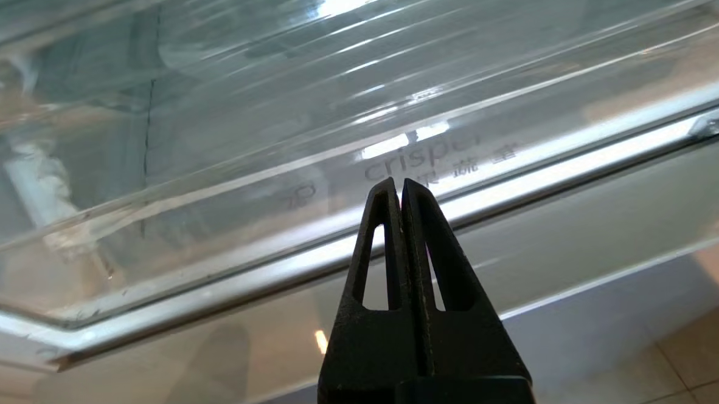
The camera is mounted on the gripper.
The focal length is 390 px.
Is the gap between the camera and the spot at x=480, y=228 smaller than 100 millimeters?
no
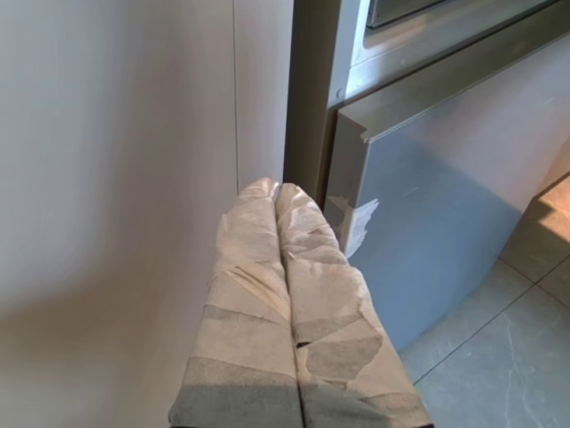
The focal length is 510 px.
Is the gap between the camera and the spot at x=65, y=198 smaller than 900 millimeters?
yes
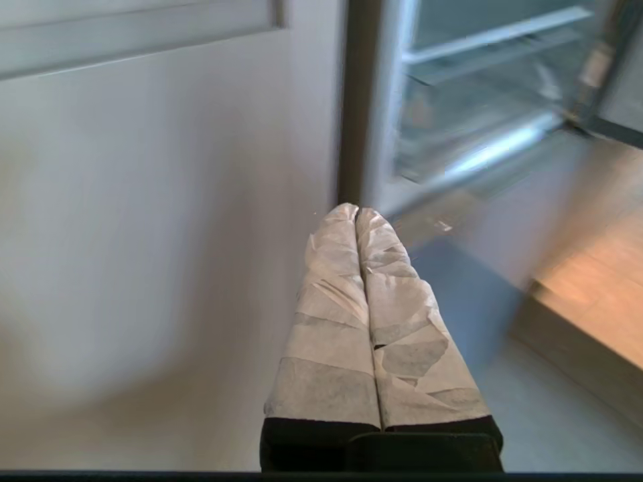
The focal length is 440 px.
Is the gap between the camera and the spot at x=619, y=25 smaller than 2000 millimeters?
yes
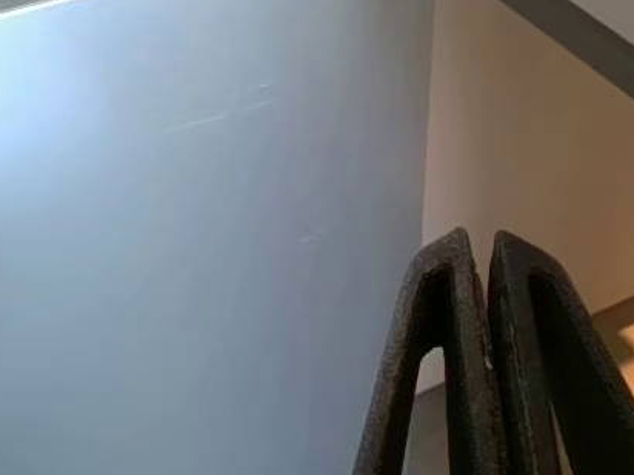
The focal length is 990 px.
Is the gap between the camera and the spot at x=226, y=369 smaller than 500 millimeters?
no
